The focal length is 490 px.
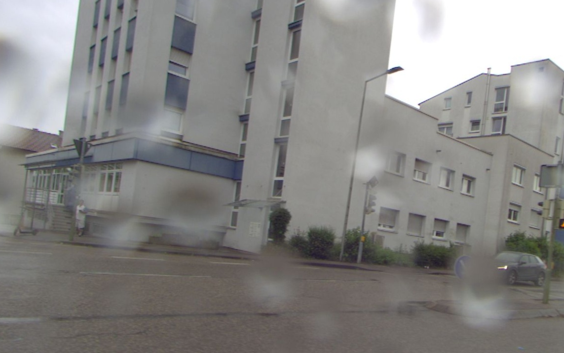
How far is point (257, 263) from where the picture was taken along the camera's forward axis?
18250 mm

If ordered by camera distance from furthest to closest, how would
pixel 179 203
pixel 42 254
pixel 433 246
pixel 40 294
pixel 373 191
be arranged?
pixel 373 191, pixel 433 246, pixel 179 203, pixel 42 254, pixel 40 294

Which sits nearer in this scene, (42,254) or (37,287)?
(37,287)

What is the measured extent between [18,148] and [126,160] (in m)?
36.3

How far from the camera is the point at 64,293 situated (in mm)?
8292

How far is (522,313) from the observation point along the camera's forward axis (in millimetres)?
10894

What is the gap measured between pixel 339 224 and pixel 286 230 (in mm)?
4089

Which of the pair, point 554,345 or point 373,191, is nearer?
point 554,345

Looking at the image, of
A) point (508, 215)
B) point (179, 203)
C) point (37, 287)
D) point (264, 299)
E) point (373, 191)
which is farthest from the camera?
point (508, 215)

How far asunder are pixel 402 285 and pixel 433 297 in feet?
8.47

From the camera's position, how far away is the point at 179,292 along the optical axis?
31.0 feet

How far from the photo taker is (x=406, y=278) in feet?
59.9

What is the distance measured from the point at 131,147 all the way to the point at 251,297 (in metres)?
16.7

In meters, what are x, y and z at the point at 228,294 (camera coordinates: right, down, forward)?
(-1.08, 2.30, 9.91)

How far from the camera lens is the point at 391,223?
28.3 metres

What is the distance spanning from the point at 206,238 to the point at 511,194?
22230 millimetres

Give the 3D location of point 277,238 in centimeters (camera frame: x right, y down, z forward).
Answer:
(-20, 267, 2178)

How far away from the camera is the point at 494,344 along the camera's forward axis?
24.0ft

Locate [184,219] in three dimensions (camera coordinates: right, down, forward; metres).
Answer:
(-4.15, 1.85, 21.64)

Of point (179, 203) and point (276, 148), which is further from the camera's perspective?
point (276, 148)

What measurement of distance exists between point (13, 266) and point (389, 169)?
21.4 m

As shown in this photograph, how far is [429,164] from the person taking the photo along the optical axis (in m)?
30.4

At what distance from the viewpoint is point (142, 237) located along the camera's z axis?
2465 centimetres
